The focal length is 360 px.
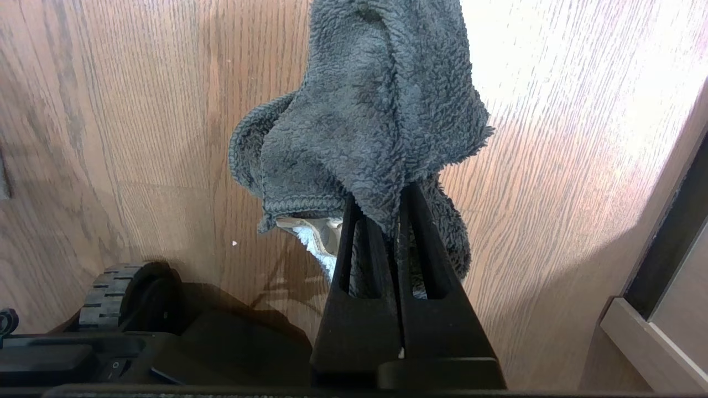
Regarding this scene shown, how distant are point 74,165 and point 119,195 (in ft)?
0.222

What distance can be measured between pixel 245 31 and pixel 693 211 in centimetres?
59.4

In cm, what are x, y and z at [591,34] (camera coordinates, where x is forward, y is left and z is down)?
(41.3, -28.4, -19.0)

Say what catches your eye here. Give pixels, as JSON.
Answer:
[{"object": "grey cloth", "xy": [365, 111]}]

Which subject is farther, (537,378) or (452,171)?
(537,378)

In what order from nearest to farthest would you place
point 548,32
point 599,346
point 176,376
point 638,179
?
1. point 176,376
2. point 548,32
3. point 638,179
4. point 599,346

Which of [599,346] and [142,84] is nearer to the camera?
[142,84]

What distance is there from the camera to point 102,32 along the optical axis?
0.419 meters

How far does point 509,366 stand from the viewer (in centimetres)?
61.6

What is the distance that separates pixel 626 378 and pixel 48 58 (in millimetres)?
1023

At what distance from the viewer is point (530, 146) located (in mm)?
466

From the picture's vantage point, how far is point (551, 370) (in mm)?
624

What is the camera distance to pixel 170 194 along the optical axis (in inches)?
19.66

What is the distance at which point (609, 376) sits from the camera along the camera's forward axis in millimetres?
631

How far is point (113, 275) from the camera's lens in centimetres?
46.1

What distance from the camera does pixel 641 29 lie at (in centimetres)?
41.0

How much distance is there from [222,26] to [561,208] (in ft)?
1.661

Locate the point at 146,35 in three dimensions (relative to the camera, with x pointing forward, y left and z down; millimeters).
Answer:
(419, 241, -189)
